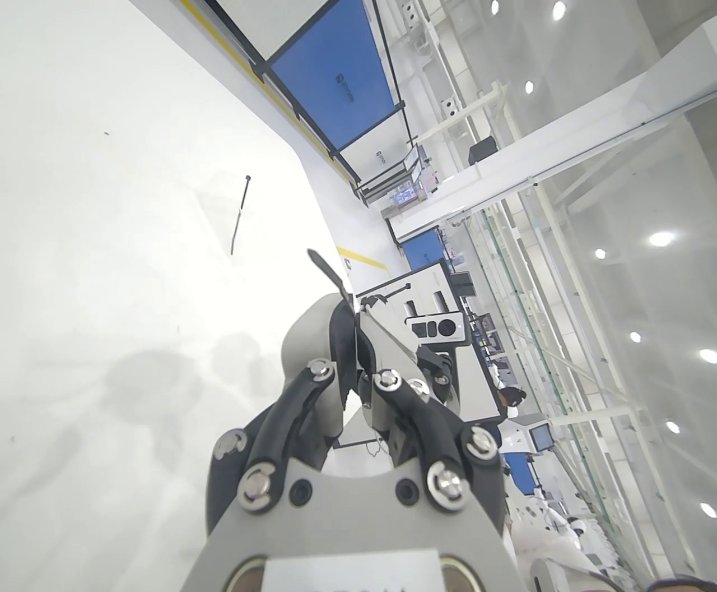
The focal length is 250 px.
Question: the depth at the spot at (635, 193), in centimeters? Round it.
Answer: 276 centimeters

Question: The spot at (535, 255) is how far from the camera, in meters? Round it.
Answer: 4.02 meters

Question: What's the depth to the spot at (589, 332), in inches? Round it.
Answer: 147 inches

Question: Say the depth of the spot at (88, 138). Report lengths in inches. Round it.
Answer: 8 inches

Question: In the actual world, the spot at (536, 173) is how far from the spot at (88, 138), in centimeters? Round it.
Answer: 356 centimeters

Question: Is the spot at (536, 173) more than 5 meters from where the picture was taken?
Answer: nope

